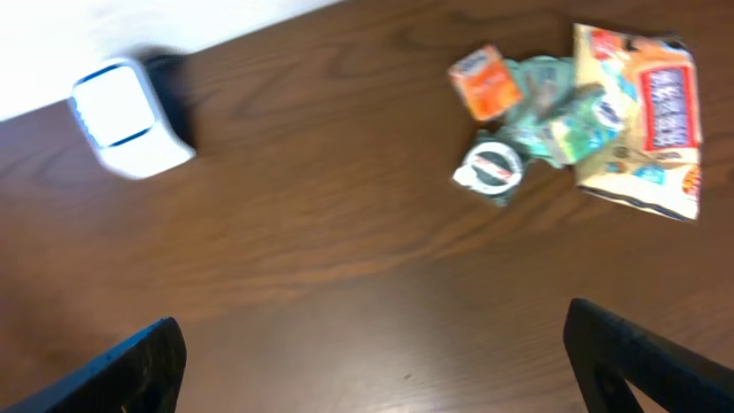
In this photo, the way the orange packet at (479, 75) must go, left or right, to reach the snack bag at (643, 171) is right.
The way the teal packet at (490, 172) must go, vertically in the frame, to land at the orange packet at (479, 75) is up.
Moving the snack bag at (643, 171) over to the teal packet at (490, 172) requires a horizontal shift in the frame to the left.
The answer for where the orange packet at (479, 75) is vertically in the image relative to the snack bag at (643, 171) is up.
